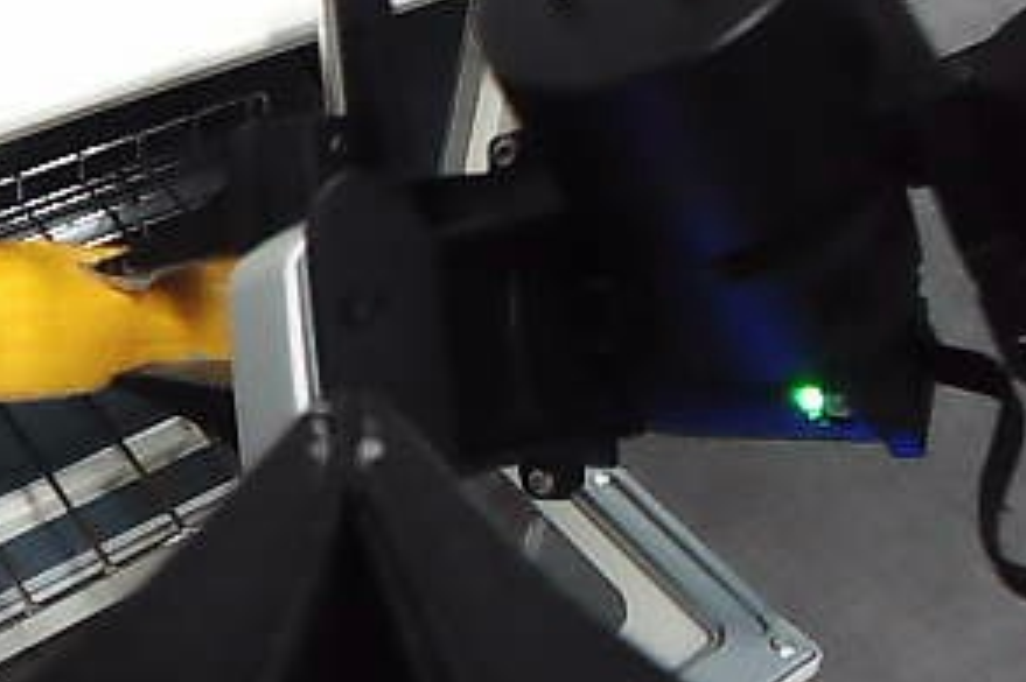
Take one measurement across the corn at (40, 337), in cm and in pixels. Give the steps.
Actual span ≈ 4.1 cm
Opposite edges: (34, 239), (45, 399)
Span in the image = sqrt((45 - 34)^2 + (399 - 239)^2) = 160 px
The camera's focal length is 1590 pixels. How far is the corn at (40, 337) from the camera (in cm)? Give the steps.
Distance from the camera = focal length * actual span / span in the image = 1590 * 4.1 / 160 = 40.7 cm
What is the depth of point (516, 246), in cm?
29.6
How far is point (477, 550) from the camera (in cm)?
10.0
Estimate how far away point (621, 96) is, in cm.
25.6
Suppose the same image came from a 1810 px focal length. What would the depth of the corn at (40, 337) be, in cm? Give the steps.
Distance from the camera = focal length * actual span / span in the image = 1810 * 4.1 / 160 = 46.4 cm
